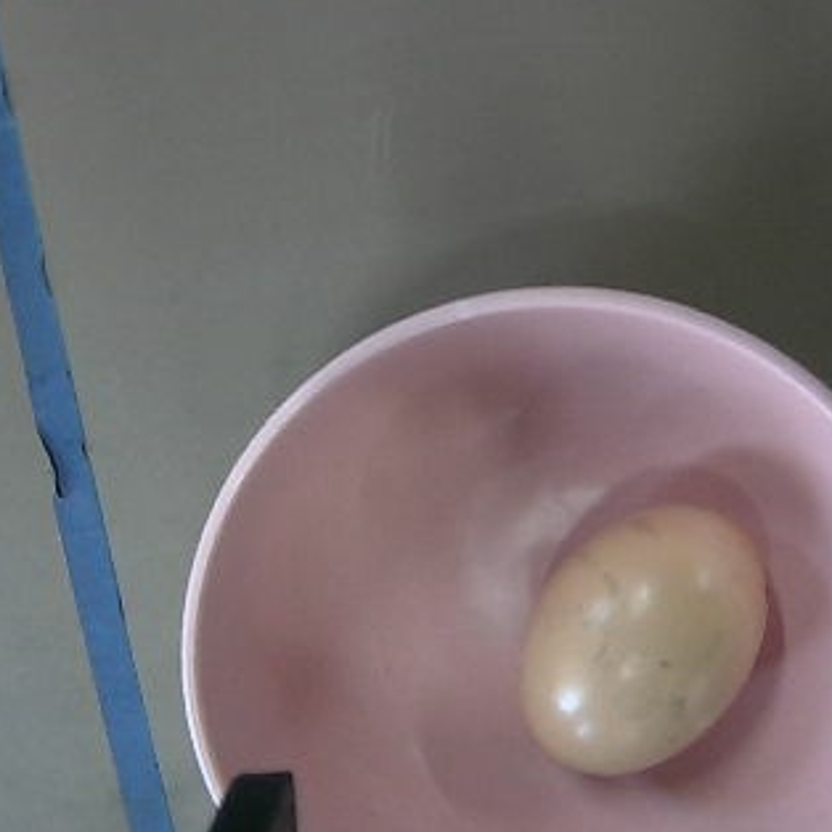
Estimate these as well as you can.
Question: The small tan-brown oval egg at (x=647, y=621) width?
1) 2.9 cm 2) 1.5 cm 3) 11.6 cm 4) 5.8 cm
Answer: 4

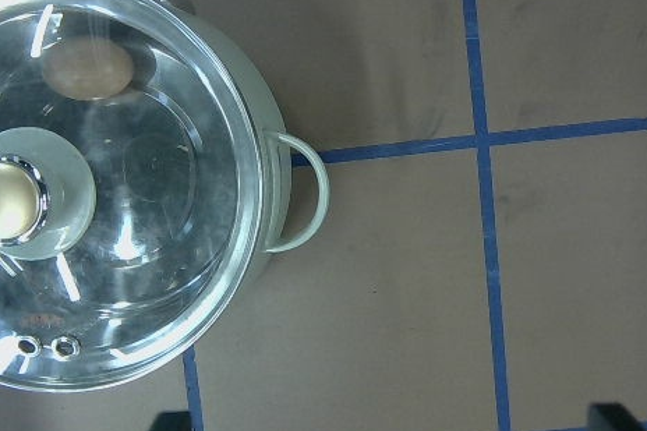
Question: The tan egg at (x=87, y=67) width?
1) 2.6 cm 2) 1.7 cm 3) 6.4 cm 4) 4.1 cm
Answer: 4

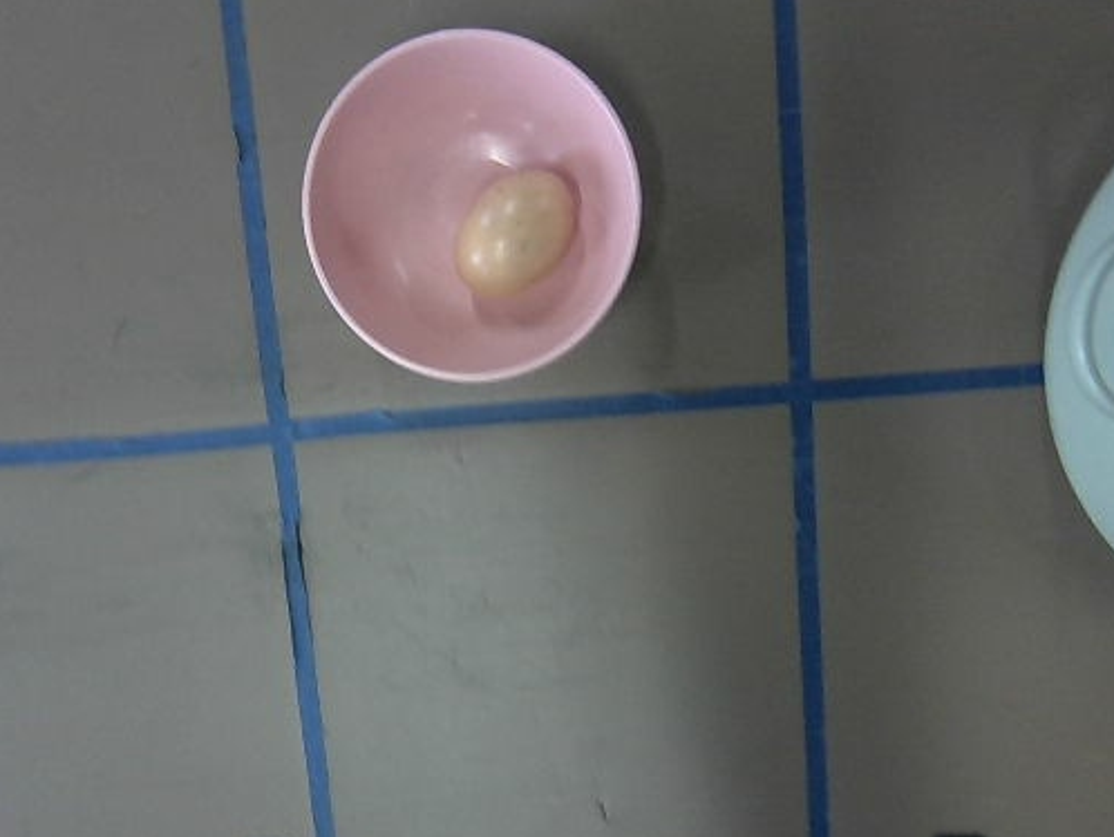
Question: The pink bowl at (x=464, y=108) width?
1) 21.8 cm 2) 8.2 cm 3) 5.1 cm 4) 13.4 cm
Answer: 4

